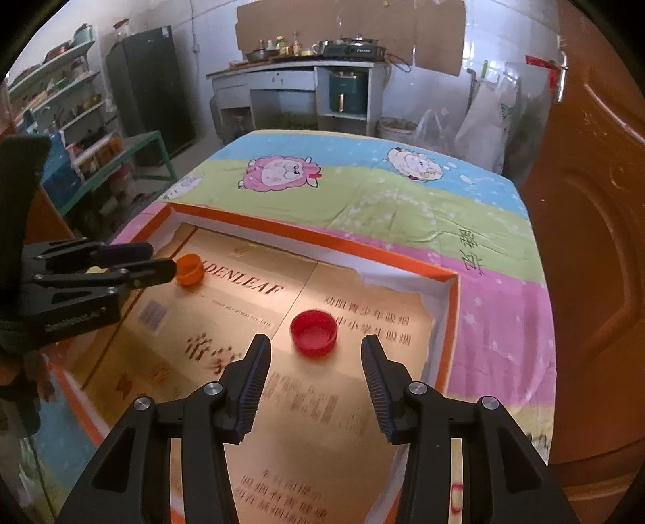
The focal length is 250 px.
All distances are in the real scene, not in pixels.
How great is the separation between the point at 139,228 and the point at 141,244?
0.136 meters

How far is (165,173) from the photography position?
1.776 m

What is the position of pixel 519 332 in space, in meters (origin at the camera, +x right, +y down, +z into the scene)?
(0.177, 0.049, 0.160)

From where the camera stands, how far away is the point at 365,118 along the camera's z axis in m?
1.288

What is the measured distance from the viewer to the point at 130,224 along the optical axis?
0.279 meters

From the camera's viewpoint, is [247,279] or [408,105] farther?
[408,105]

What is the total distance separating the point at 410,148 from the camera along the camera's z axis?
0.368 m

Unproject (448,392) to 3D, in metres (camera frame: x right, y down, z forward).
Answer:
(0.090, 0.081, 0.141)

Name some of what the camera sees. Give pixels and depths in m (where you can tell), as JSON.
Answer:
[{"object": "orange cap", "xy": [191, 269], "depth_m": 0.210}, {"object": "dark fridge", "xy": [149, 85]}, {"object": "red bottle cap", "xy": [313, 333], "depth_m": 0.167}]

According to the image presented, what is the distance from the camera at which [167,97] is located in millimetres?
1661

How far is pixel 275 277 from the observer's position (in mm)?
204

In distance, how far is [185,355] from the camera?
0.162m

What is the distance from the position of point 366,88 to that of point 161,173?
72.46 inches

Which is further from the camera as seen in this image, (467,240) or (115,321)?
(467,240)

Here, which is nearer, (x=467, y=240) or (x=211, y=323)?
(x=211, y=323)

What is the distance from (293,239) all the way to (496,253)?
212mm

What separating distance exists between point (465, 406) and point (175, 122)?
2897 mm

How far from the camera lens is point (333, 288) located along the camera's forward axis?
194mm
